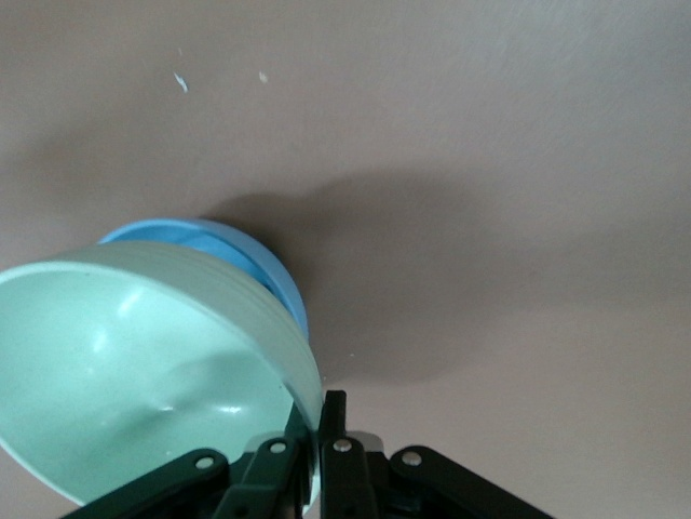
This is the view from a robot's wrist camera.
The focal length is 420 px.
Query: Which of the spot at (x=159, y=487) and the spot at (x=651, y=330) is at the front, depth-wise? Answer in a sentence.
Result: Between the spot at (x=159, y=487) and the spot at (x=651, y=330), the one more in the foreground is the spot at (x=159, y=487).
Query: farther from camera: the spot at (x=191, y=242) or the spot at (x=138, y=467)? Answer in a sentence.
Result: Comparing the spot at (x=138, y=467) and the spot at (x=191, y=242), the more distant object is the spot at (x=191, y=242).
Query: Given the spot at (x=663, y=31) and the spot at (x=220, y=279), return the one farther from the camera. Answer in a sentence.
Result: For the spot at (x=663, y=31) versus the spot at (x=220, y=279), the deeper object is the spot at (x=663, y=31).
